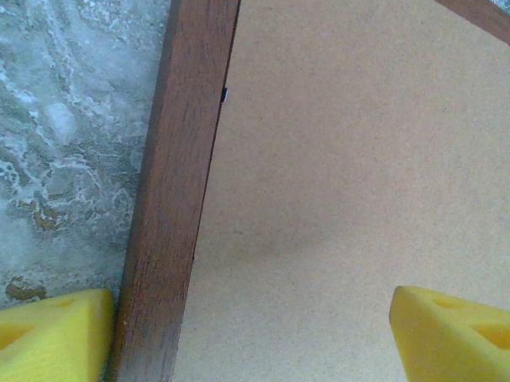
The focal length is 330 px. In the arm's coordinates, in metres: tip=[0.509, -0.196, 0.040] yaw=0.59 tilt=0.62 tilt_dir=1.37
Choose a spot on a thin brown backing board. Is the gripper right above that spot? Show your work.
Thin brown backing board: at (359, 184)
Spot straight below the gripper: (232, 290)
Error right in the image ≈ 0.052 m
Error up in the image ≈ 0.033 m
Image right, in the arm's axes = (cos(yaw), sin(yaw)) = (cos(0.59), sin(0.59)) = (0.831, 0.556)
Image up, in the arm's axes = (-sin(yaw), cos(yaw)) = (-0.556, 0.831)
Move = error right * image right + error up * image up = 0.052 * (0.831, 0.556) + 0.033 * (-0.556, 0.831) = (0.025, 0.056) m
New position = tip + move = (0.509, -0.196) + (0.025, 0.056) = (0.534, -0.140) m
Length of the move = sqrt(0.025^2 + 0.056^2) = 0.061 m
Lined up (within 0.02 m)? 0.061 >= 0.02, so no
